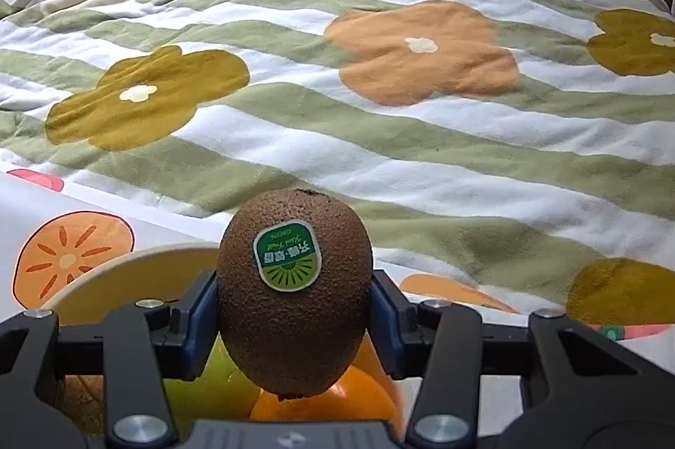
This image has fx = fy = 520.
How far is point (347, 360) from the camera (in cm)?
12.7
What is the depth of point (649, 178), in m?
0.49
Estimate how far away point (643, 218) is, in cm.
46.2
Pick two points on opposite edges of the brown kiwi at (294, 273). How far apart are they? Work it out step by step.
Real size ≈ 5.7 cm
Edge pixels: (294, 189), (294, 397)
Size in pixels = 397 - 189 = 208 px
